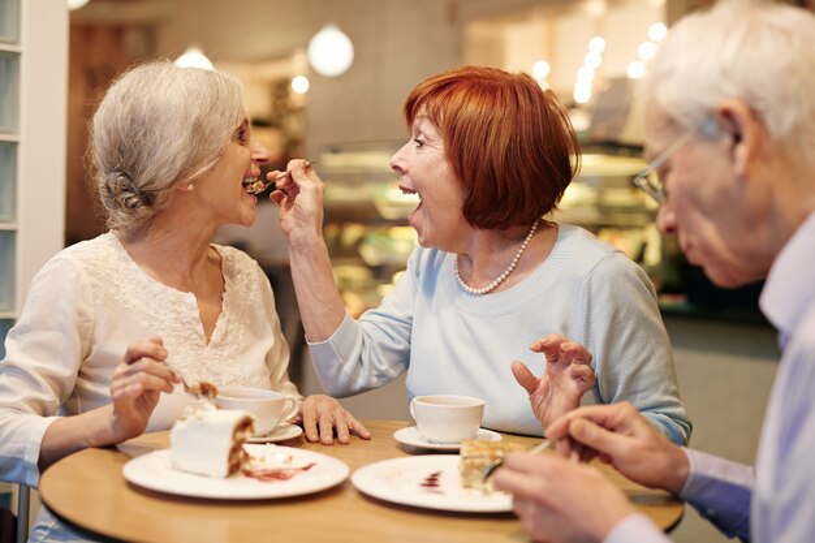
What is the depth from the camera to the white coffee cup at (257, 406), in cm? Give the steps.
Edges: (215, 400), (297, 410)
Real size parallel to the image plane ≈ 15.0 cm
Size in pixels = √((297 - 215)² + (410 - 400)²) = 83 px
Focal length ≈ 960 px
Depth = focal length × real size / size in pixels = 960 × 15.0 / 83 = 173.5 cm
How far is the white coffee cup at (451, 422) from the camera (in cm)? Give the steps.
Edges: (409, 410), (484, 410)
Real size parallel to the image plane ≈ 13.5 cm
Size in pixels = 484 - 409 = 75 px
Depth = focal length × real size / size in pixels = 960 × 13.5 / 75 = 172.8 cm
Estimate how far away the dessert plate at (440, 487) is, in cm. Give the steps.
Edges: (350, 480), (508, 494)
Real size parallel to the image plane ≈ 24.5 cm
Size in pixels = √((508 - 350)² + (494 - 480)²) = 159 px
Depth = focal length × real size / size in pixels = 960 × 24.5 / 159 = 147.9 cm
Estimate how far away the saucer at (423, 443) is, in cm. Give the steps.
Edges: (393, 436), (502, 439)
Real size parallel to the image plane ≈ 20.6 cm
Size in pixels = √((502 - 393)² + (439 - 436)²) = 109 px
Depth = focal length × real size / size in pixels = 960 × 20.6 / 109 = 181.4 cm
